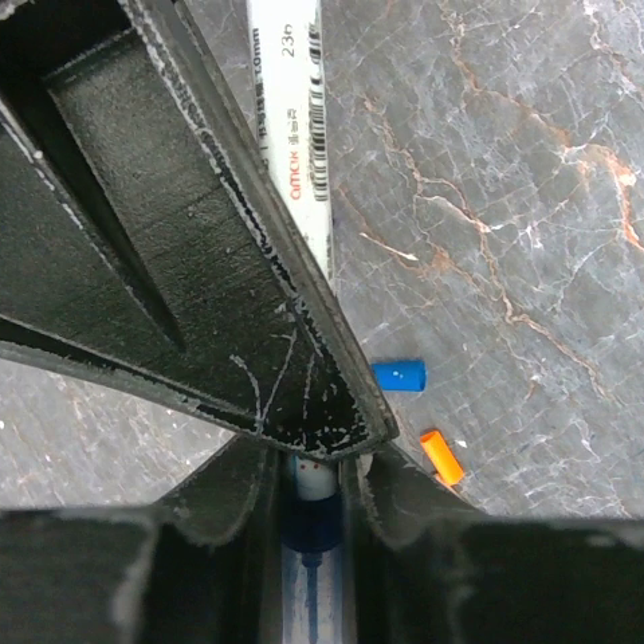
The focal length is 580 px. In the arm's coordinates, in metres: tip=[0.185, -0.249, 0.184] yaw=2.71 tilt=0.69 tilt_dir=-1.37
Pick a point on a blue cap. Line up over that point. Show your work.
Blue cap: pixel (401, 376)
Where the gripper would land: (465, 257)
Offset right in the picture ≈ -0.026 m
Offset up in the picture ≈ -0.065 m
Picture right, in the arm's axes = (cos(yaw), sin(yaw)) = (cos(2.71), sin(2.71)) = (-0.908, 0.418)
Picture up, in the arm's axes = (-sin(yaw), cos(yaw)) = (-0.418, -0.908)
Move = offset right · picture right + offset up · picture up = -0.026 · (-0.908, 0.418) + (-0.065) · (-0.418, -0.908) = (0.051, 0.048) m
Goal = tip + move = (0.185, -0.249) + (0.051, 0.048) = (0.236, -0.201) m
Distance to move = √(0.051² + 0.048²) = 0.070 m
Lined up already (within 0.02 m)? 0.070 ≥ 0.02, so no
